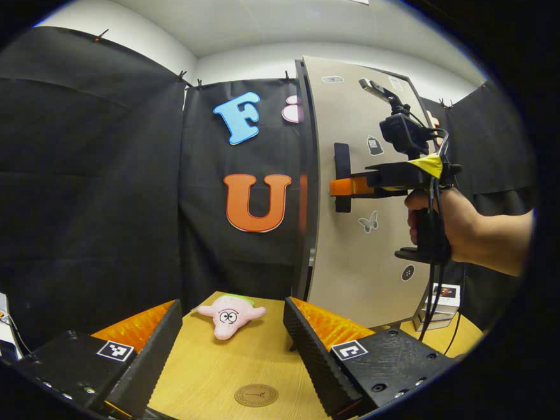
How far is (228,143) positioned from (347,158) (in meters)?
0.723

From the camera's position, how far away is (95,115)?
446 millimetres

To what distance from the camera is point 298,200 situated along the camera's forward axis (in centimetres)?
85.8

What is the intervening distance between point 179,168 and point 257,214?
0.479 meters

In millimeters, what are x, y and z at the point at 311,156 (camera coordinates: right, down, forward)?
(70, -127, 419)

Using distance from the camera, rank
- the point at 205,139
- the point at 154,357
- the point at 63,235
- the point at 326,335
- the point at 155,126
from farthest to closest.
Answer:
the point at 205,139
the point at 155,126
the point at 63,235
the point at 326,335
the point at 154,357

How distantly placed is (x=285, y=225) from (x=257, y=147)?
429 millimetres

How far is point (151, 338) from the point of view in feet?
0.231

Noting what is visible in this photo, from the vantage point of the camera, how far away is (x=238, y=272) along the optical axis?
2.785ft

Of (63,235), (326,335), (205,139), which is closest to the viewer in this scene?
(326,335)

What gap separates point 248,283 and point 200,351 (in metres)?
0.485

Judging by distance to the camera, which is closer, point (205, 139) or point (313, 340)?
point (313, 340)

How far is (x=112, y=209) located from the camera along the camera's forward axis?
0.565 m

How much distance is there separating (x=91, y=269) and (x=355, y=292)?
0.827 m

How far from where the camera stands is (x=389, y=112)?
41.1 centimetres

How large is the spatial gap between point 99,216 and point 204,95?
956 millimetres

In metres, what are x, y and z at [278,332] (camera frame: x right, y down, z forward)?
(0.015, 0.409, 0.505)

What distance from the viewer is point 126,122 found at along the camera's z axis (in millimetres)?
587

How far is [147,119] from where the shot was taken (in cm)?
68.7

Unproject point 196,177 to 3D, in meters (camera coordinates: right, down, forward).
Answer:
(-0.389, -0.180, 0.894)

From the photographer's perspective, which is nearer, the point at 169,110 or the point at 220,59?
the point at 169,110

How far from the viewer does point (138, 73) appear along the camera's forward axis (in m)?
0.570

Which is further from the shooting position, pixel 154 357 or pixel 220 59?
pixel 220 59
